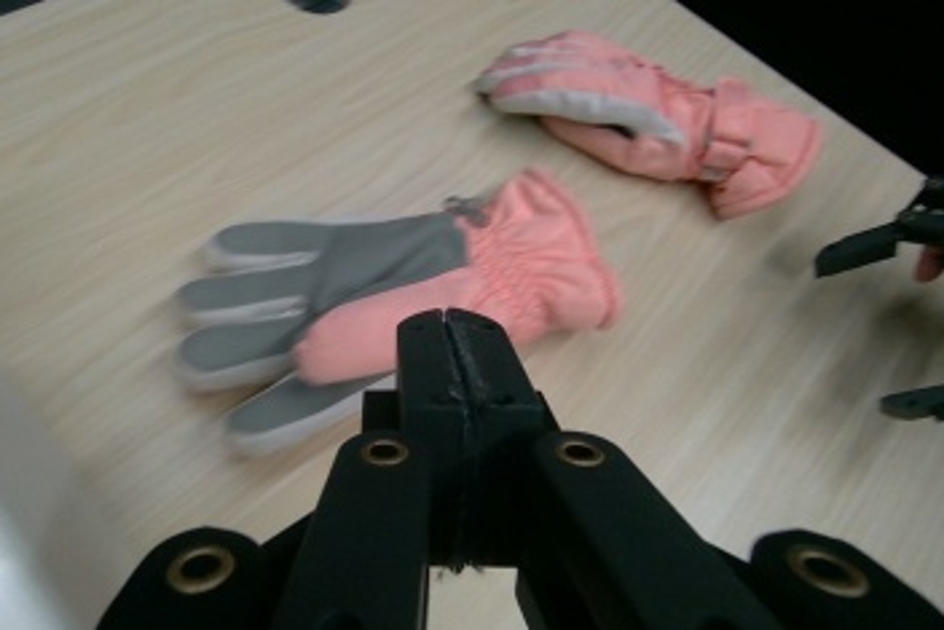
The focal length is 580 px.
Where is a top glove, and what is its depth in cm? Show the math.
Location: (671, 130)
Edges: (514, 47), (798, 181)
Size in the image = √((798 − 514)² + (181 − 47)²) = 314 px
Actual size ≈ 19.2 cm
Depth = focal length × actual size / size in the image = 580 × 19.2 / 314 = 35.5 cm
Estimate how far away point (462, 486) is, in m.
0.080
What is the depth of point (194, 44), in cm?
37.4
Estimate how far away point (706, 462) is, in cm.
29.5
